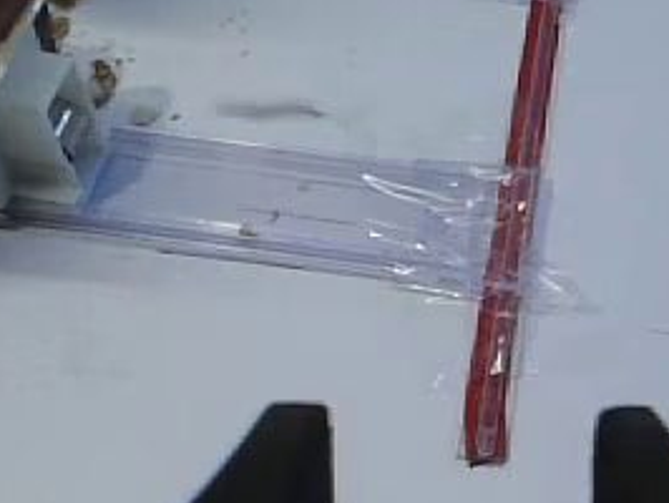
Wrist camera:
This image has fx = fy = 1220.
Q1. Farther one, the spot at pixel column 290, row 446 or the spot at pixel column 64, row 413?
A1. the spot at pixel column 64, row 413

Q2. Taking depth into account, what's the distance between the spot at pixel column 381, row 484 and the spot at pixel column 54, row 471? No need to be exact. Spell it out.
A2. seventy-eight millimetres

Q3. From this vantage point, how far off is the spot at pixel column 204, row 290? No need to be exact. Spell it out.
A3. three hundred thirty-one millimetres

Q4. What depth does the camera see the spot at pixel column 129, row 340 at? No need to be exact. Spell it out.
A4. three hundred twenty-five millimetres

